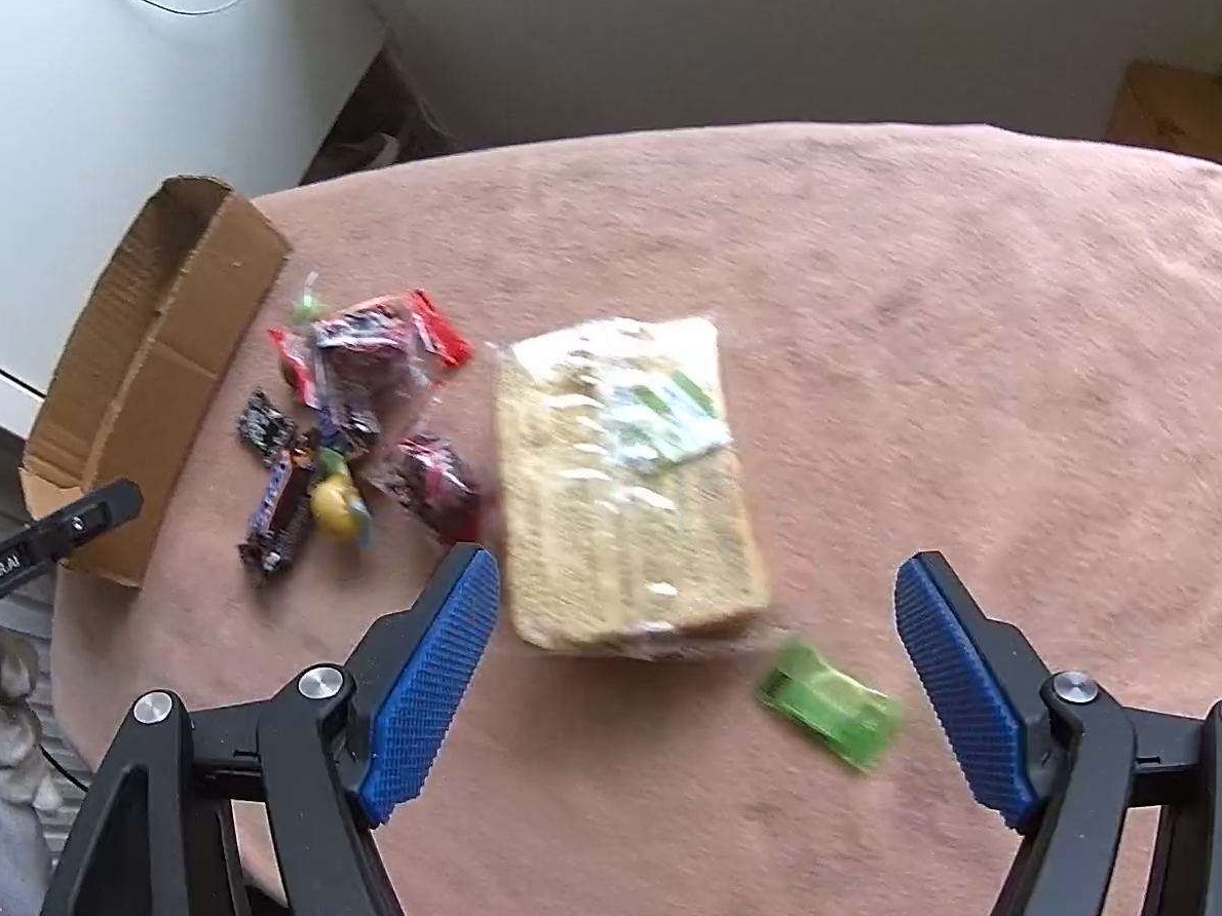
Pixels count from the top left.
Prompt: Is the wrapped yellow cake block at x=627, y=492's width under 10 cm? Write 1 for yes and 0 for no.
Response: 1

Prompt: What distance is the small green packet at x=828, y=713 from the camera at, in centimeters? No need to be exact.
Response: 18

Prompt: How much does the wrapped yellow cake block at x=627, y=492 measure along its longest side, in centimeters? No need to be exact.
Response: 11

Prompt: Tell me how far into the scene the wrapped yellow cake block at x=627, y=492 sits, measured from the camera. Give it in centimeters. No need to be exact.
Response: 18

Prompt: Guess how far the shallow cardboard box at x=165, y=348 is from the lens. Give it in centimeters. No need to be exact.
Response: 26

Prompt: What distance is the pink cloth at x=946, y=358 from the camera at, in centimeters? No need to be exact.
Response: 22

